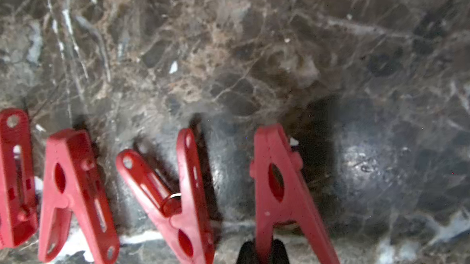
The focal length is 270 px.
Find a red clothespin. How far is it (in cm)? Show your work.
Position in the image: (283, 199)
Edge pixels: (256, 226), (314, 205)
Size in pixels = sqrt((314 - 256)**2 + (226 - 205)**2) = 62 px
Real size ~ 2.0 cm
Depth = focal length * real size / size in pixels = 270 * 2.0 / 62 = 8.7 cm
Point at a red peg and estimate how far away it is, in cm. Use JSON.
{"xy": [74, 191], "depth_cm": 10.5}
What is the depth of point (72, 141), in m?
0.105
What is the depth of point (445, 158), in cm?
10.3
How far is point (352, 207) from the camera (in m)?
0.110
